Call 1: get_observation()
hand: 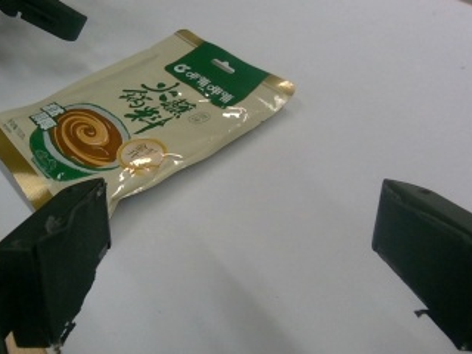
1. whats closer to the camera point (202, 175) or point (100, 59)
point (202, 175)
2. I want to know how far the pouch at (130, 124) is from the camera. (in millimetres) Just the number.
206
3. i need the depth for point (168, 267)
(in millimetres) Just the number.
165
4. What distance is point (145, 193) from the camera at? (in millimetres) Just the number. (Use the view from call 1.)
189
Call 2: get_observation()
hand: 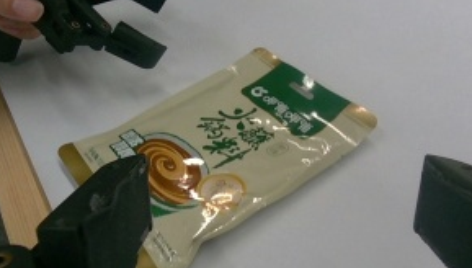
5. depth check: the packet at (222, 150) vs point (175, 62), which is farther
point (175, 62)
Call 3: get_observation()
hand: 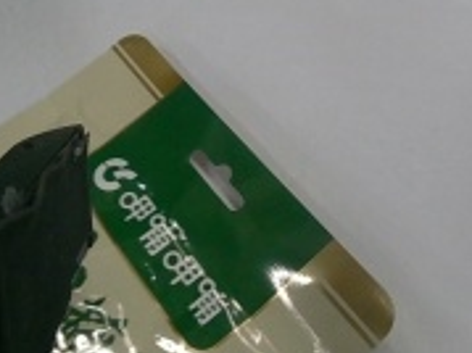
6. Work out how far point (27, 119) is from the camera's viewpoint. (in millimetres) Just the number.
196
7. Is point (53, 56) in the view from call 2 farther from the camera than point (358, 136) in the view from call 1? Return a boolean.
true
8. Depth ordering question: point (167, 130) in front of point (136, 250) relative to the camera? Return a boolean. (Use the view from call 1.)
false
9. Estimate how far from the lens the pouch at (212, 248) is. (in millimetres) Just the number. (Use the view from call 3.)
164
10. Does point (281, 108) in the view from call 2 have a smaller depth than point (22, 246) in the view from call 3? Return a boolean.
false
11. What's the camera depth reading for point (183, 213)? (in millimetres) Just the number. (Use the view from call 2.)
204
